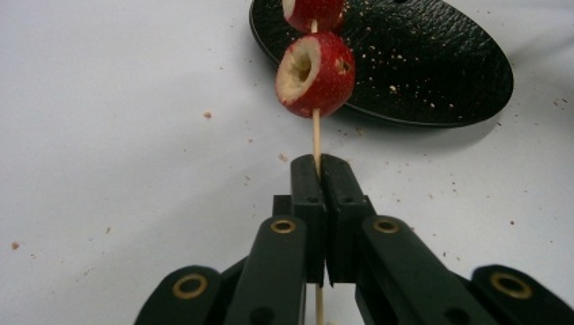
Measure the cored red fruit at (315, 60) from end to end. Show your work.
Actual size ≈ 2.1 cm
Edges: (315, 34), (315, 107)
Size in the image = 107 - 34 = 73 px
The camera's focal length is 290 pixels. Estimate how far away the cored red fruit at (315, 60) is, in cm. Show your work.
Distance = focal length * actual size / size in the image = 290 * 2.1 / 73 = 8.3 cm
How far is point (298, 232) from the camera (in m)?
0.068
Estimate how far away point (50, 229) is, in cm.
12.9
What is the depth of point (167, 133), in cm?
16.9
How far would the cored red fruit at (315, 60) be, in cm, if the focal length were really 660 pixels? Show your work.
Distance = focal length * actual size / size in the image = 660 * 2.1 / 73 = 19.0 cm
